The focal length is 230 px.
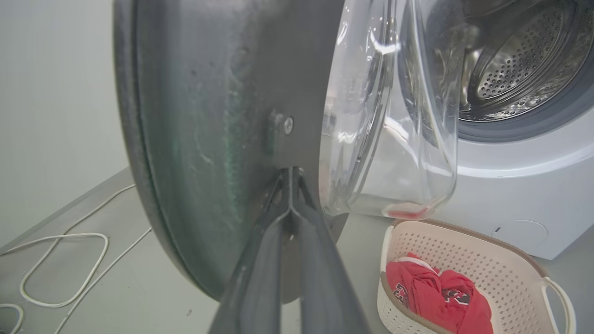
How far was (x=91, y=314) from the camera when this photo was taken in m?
0.521

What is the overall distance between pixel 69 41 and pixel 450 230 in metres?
1.142

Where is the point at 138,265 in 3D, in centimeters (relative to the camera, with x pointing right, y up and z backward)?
(-43.2, -29.2, -62.3)

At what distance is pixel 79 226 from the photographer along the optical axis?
29.55 inches

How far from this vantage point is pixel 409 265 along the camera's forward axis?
0.541m

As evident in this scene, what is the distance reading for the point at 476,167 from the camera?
0.522 metres

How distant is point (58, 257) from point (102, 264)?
6.51 inches

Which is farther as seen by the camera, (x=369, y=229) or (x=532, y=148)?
(x=369, y=229)

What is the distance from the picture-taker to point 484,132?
481 mm

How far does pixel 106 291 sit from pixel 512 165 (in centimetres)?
102.2

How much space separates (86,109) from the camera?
740mm

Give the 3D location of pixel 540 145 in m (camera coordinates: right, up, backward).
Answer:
(0.506, 0.031, -0.448)

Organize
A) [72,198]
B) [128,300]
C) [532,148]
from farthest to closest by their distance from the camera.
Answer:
[72,198], [128,300], [532,148]

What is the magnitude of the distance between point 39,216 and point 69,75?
0.511 m

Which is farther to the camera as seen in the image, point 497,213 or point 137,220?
point 137,220

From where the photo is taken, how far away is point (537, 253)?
564mm

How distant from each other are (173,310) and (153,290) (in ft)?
0.277

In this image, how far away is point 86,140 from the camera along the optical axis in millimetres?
779

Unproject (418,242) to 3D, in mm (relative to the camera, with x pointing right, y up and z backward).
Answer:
(307, -204, -563)

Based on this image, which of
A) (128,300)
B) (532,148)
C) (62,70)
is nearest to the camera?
(532,148)

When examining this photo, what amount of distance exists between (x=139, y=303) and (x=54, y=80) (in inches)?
27.15

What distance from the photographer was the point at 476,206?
1.840ft
